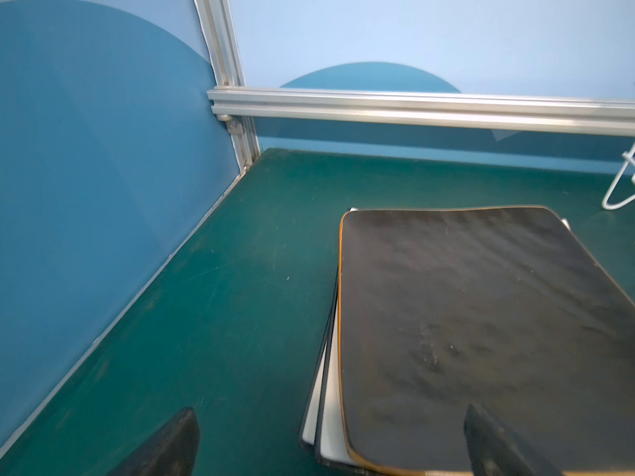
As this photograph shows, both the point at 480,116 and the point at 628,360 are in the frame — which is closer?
the point at 628,360

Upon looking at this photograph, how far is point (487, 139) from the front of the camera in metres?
0.376

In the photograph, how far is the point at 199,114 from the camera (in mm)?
422

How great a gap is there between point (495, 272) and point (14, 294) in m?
0.394

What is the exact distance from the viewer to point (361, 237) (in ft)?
0.785

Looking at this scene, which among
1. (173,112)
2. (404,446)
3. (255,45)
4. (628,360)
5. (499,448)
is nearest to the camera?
(499,448)

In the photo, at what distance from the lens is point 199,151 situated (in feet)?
1.388

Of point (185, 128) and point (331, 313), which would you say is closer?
point (331, 313)

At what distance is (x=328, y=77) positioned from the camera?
1.369 feet

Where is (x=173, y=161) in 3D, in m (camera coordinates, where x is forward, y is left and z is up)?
(0.379, 0.193, 0.093)

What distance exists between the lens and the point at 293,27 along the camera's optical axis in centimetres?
39.9

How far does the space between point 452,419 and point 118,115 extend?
1.321 ft

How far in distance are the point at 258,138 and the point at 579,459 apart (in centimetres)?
51.0

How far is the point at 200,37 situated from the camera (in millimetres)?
415

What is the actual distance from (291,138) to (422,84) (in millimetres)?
212

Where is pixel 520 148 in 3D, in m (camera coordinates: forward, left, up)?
(0.369, -0.282, 0.113)

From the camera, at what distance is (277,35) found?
409 millimetres

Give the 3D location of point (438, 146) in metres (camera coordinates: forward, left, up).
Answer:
(0.399, -0.180, 0.124)

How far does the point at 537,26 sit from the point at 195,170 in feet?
1.526

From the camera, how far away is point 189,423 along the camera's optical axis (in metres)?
0.082

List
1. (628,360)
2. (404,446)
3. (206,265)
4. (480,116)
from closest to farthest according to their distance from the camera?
1. (404,446)
2. (628,360)
3. (206,265)
4. (480,116)

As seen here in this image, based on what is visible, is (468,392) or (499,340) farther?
(499,340)

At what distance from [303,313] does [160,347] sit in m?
0.122
